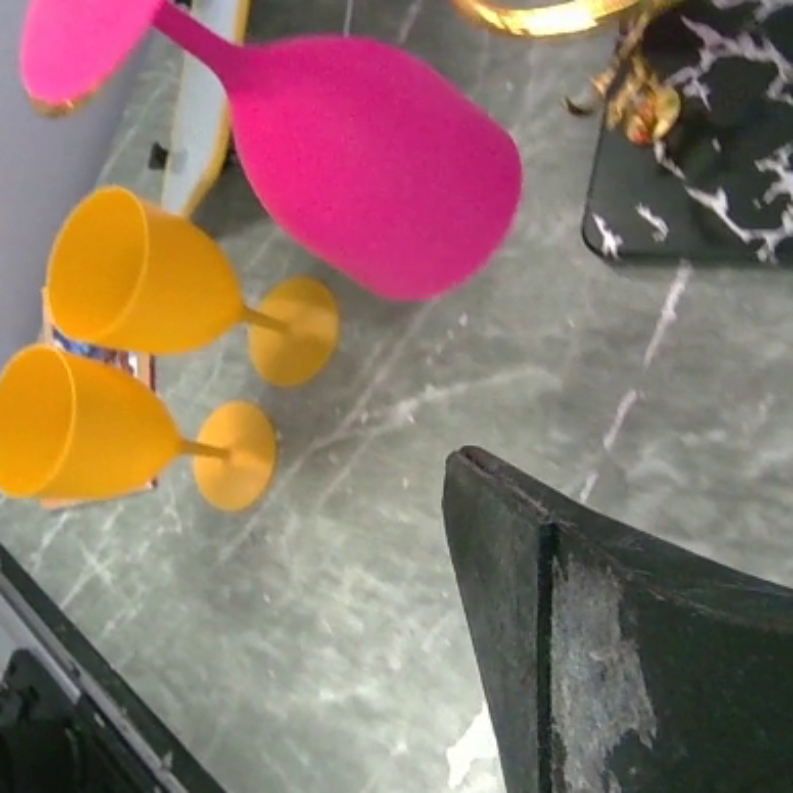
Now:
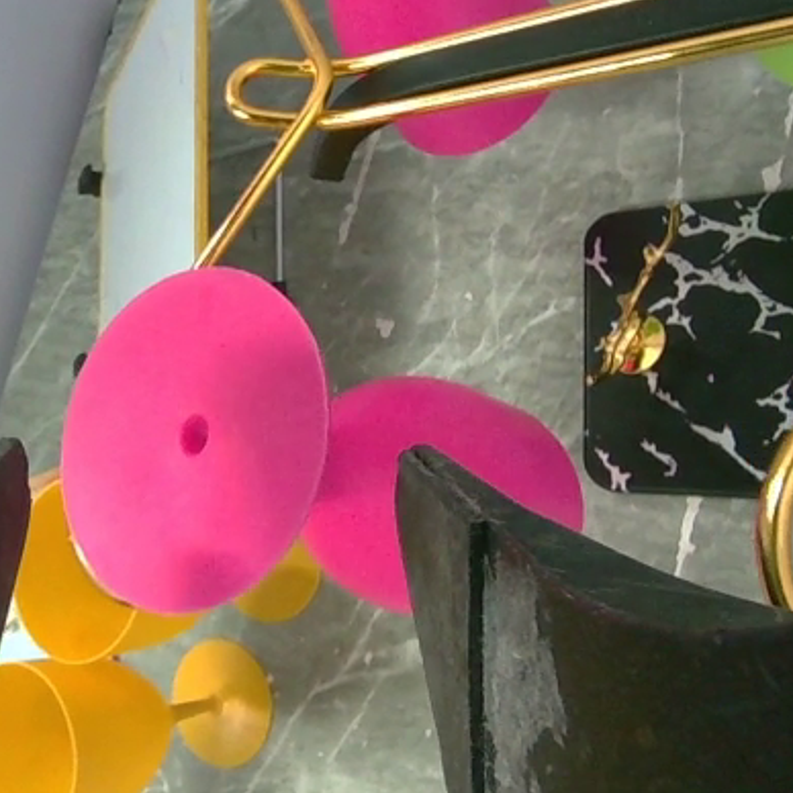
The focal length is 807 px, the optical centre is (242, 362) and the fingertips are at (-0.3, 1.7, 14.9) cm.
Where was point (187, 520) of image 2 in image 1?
[102, 36]
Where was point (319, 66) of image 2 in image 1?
out of view
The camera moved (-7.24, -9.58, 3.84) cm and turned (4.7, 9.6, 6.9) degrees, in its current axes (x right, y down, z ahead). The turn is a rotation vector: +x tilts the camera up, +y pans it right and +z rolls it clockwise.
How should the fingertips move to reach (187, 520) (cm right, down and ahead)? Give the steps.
In image 1: (102, 36)
Lens distortion: small
With the camera's turn undone = (102, 36) rotated by (-4.7, -9.6, -6.9) degrees = (-72, 125)
Shift in y = 125 - 520 = -395 px
Pixels from centre = 125 - 362 = -237 px
Depth = (focal length · move down - pixels from centre · move ahead) / shift = (807 · (-9.58) - (-237) · 3.84) / (-395) = (-7731.06 - (-910.08)) / (-395) = -6820.98 / (-395) = 17.3 cm
Right of the camera = (x - centre x) · depth / focal length = (187 - 242) · 17.3 / 807 = -1.2 cm
Down from the camera = (y - centre y) · depth / focal length = (520 - 362) · 17.3 / 807 = 3.4 cm
From the fingertips = (right, down, depth) - fingertips = (-1.2, 3.4, 17.3) - (-0.3, 1.7, 14.9) = (-0.9, 1.7, 2.4) cm
Between the fingers? no
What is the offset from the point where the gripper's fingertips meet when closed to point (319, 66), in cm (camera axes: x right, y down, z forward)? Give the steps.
In image 1: out of view, so can't triangulate
Depth by eye ≈ 19.2 cm
Right of the camera = (x - centre x) · depth / focal length = (319 - 242) · 19.2 / 807 = 1.8 cm
Down from the camera = (y - centre y) · depth / focal length = (66 - 362) · 19.2 / 807 = -7.0 cm
From the fingertips = (right, down, depth) - fingertips = (1.8, -7.0, 19.2) - (-0.3, 1.7, 14.9) = (2.1, -8.7, 4.3) cm
Between the fingers? no
